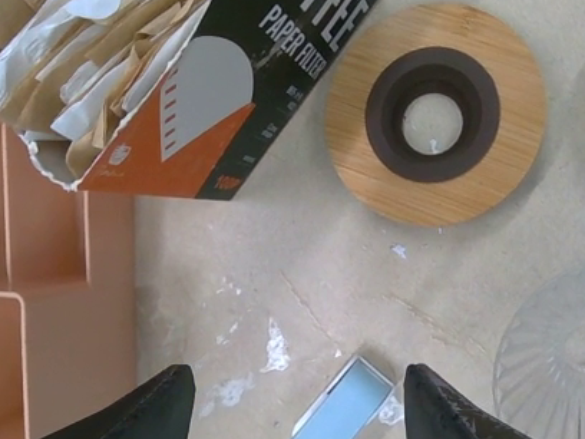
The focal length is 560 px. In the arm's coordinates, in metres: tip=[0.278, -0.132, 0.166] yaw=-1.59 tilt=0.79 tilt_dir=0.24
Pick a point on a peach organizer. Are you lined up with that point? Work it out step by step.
Peach organizer: at (13, 286)
Spot straight below the gripper: (380, 311)
Offset right in the image ≈ -0.156 m
Offset up in the image ≈ 0.016 m
Image right, in the arm's axes = (cos(yaw), sin(yaw)) = (cos(-1.59), sin(-1.59)) = (-0.019, -1.000)
Image up, in the arm's axes = (-sin(yaw), cos(yaw)) = (1.000, -0.019)
Move = offset right · image right + offset up · image up = -0.156 · (-0.019, -1.000) + 0.016 · (1.000, -0.019) = (0.019, 0.156) m
Goal = tip + move = (0.278, -0.132) + (0.019, 0.156) = (0.297, 0.024) m
Distance to move = √(0.019² + 0.156²) = 0.157 m
Lined up (within 0.02 m)? 0.157 ≥ 0.02, so no
